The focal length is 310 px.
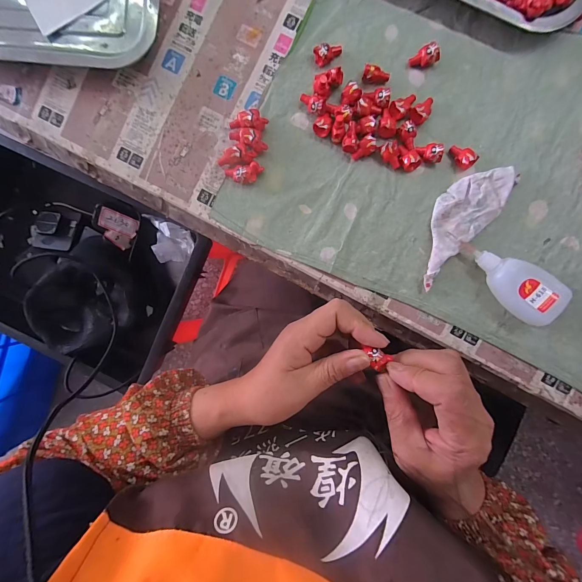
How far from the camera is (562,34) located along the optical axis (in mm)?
286

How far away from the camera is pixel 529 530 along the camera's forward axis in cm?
26.4

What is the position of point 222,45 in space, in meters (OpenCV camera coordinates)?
(-0.069, -0.245, 0.313)

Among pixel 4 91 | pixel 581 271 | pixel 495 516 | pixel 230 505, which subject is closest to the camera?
pixel 230 505

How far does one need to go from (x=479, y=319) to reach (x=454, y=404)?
0.125 metres

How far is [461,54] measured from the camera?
11.56 inches

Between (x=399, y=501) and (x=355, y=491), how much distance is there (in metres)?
0.031

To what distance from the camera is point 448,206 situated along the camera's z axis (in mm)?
293

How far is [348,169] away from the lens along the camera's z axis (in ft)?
1.005

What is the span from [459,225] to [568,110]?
14.6cm

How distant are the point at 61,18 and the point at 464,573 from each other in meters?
0.582

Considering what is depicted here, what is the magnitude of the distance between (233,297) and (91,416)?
0.235 m

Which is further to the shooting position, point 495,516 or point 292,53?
point 292,53

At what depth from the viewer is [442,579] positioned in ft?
0.634

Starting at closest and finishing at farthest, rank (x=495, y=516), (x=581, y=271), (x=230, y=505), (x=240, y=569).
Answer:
(x=240, y=569)
(x=230, y=505)
(x=495, y=516)
(x=581, y=271)

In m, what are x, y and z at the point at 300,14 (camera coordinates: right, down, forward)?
(0.009, -0.269, 0.304)

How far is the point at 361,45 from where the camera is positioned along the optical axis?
0.987 ft

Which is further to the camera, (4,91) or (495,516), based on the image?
(4,91)

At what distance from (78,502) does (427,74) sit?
0.472 meters

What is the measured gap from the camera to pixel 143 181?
32.3cm

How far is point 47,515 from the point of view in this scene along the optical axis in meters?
0.201

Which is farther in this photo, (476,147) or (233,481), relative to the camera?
(476,147)

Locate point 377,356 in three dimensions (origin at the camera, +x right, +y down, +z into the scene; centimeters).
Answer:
(7.1, 5.4, 25.7)
